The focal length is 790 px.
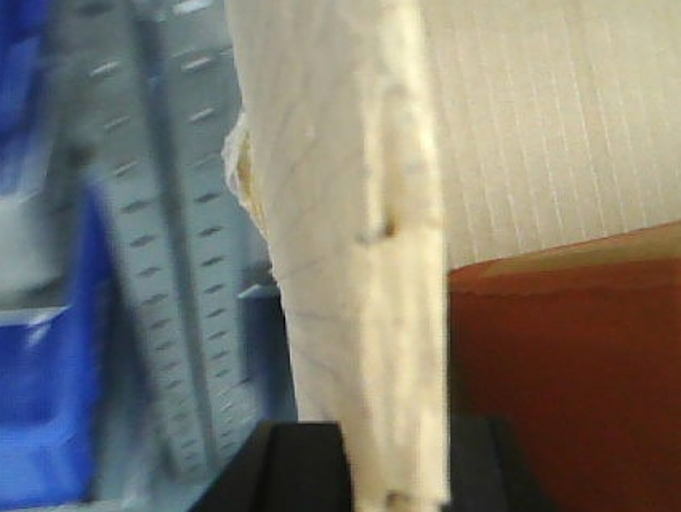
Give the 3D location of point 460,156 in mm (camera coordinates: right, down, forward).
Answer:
(42, -35, 272)

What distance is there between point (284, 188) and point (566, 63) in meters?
0.177

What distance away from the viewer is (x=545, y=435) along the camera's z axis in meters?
0.192

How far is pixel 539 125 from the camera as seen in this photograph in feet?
0.912

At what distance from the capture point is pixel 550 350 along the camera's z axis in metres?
0.178

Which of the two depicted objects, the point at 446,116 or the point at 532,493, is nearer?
the point at 532,493

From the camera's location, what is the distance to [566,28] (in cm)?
28.1

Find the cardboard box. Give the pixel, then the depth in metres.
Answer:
[595,73], 0.282 metres

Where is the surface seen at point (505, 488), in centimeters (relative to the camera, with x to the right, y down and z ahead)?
(1.8, 2.6, 8.8)

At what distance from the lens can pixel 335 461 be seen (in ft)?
0.314

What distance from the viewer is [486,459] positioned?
92mm

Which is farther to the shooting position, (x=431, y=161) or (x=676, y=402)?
(x=676, y=402)

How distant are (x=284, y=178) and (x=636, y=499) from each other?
0.327 ft

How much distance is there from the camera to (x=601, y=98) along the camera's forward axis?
0.928 ft

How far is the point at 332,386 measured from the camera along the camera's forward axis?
4.21 inches

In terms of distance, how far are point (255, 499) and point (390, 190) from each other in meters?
0.038

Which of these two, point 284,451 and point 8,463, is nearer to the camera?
point 284,451

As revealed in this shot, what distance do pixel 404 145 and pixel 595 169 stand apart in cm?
21.7
